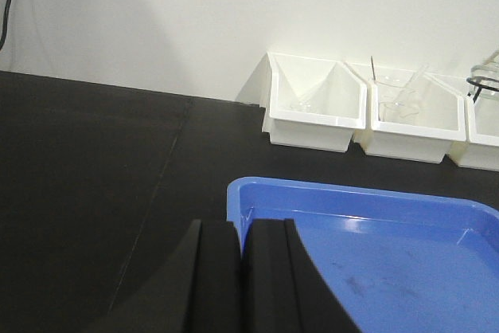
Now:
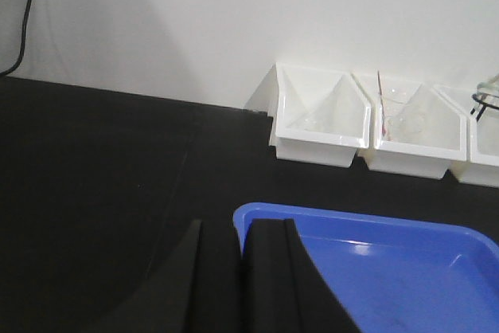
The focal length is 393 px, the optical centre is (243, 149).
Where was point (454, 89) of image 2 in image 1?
[447, 77]
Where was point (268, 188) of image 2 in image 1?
[263, 169]
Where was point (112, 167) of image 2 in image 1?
[97, 150]
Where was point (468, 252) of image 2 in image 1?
[476, 225]
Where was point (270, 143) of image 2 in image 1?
[264, 130]
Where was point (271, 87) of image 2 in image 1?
[263, 78]
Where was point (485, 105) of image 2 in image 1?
[480, 87]
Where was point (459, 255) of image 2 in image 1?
[467, 229]
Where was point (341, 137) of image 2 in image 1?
[336, 118]
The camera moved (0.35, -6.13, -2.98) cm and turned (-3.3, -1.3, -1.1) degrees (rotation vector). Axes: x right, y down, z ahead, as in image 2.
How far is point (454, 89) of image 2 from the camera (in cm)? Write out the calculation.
In image 1: (447, 77)
Lens distortion: small
Without the rotation = (447, 77) rotated by (3.3, 1.3, 1.1) degrees = (463, 56)
Shift in y = 56 - 89 = -33 px
Pixels from centre = 56 - 149 = -93 px
Depth = (focal length · move down - pixels from centre · move ahead) / shift = (393 · (-6.13) - (-93) · (-2.98)) / (-33) = (-2409.09 - 277.14) / (-33) = -2686.23 / (-33) = 81.4 cm
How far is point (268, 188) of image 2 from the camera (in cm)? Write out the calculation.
In image 1: (263, 169)
Lens distortion: small
Without the rotation = (263, 169) rotated by (3.3, 1.3, 1.1) degrees = (272, 147)
Shift in y = 147 - 188 = -41 px
Pixels from centre = 147 - 149 = -2 px
Depth = (focal length · move down - pixels from centre · move ahead) / shift = (393 · (-6.13) - (-2) · (-2.98)) / (-41) = (-2409.09 - 5.96) / (-41) = -2415.05 / (-41) = 58.9 cm
